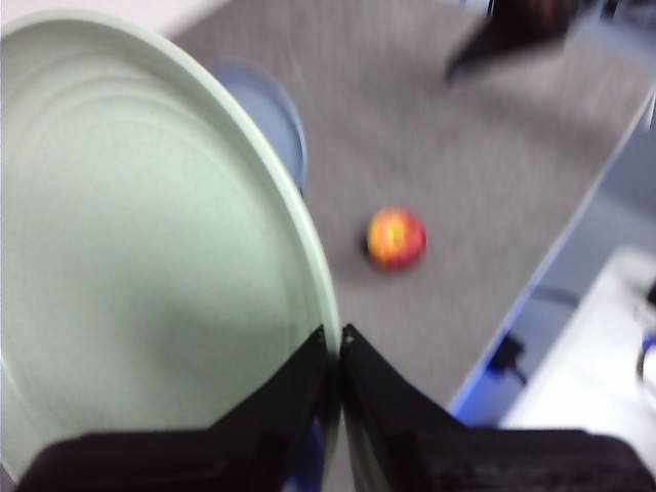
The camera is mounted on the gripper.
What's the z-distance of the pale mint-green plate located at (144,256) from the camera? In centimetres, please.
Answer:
16.3
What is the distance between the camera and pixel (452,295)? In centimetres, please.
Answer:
56.7
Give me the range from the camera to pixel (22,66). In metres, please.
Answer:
0.151
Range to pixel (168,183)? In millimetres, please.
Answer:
151
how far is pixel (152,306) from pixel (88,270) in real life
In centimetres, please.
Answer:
3.0
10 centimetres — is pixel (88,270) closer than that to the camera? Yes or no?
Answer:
No.
